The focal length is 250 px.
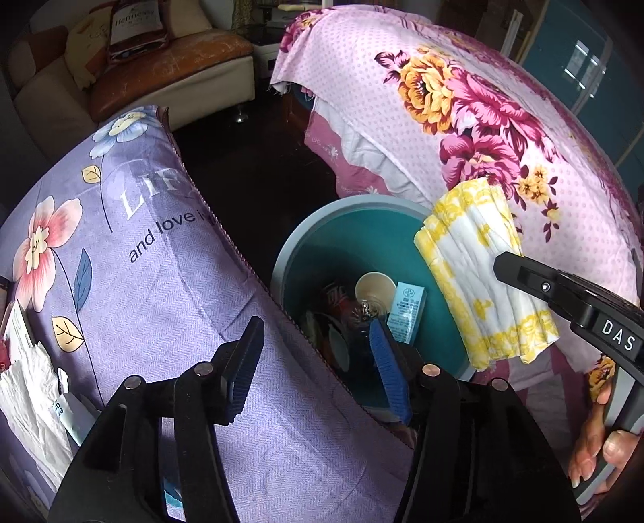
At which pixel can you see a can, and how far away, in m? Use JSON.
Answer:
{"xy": [336, 298], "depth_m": 0.413}

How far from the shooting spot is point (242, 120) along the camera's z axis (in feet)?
3.211

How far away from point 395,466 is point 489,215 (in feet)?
0.647

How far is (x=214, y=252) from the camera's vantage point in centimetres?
17.0

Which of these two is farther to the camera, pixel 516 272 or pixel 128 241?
pixel 128 241

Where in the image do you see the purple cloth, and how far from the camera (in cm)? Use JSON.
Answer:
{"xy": [133, 282], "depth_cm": 15.0}

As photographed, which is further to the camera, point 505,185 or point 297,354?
point 505,185

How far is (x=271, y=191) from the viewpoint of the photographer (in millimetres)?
840

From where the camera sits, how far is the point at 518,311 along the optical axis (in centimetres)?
11.3

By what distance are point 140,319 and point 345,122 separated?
1.540 feet

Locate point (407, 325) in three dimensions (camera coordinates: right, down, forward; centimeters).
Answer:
(11.8, 8.2, 29.5)

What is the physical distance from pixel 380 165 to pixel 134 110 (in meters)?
0.456

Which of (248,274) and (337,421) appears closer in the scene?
(337,421)

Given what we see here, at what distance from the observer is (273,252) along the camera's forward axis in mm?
756

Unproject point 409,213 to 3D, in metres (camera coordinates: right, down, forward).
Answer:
(0.110, -0.057, 0.271)

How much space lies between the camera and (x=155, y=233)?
162mm

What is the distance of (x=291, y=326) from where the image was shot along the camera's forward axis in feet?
0.588

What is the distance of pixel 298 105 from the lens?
0.591 m

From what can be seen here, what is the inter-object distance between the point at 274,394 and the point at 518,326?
0.515ft
